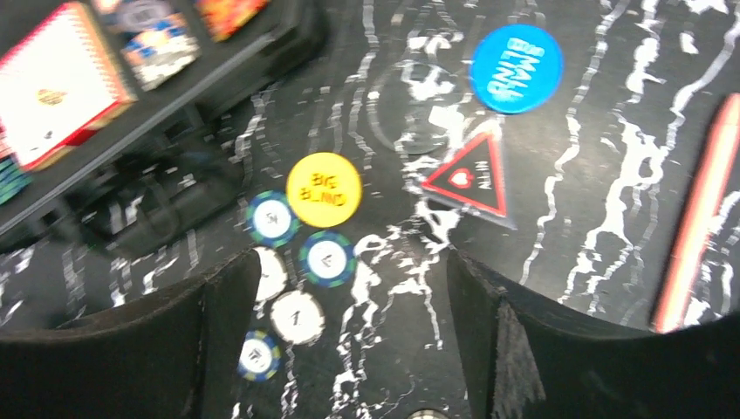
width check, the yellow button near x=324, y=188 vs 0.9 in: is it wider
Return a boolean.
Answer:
true
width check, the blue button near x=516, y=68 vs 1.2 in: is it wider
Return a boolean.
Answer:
true
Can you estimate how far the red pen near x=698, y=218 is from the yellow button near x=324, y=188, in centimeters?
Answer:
The distance of the yellow button near x=324, y=188 from the red pen near x=698, y=218 is about 21.8 cm.
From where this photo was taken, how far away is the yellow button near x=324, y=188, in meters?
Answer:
In camera coordinates, the yellow button near x=324, y=188 has a depth of 0.257 m.
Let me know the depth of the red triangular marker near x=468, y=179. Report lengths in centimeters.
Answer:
The red triangular marker near x=468, y=179 lies at roughly 23.7 cm from the camera.
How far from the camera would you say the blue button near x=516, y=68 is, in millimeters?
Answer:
The estimated depth of the blue button near x=516, y=68 from the camera is 220 mm.
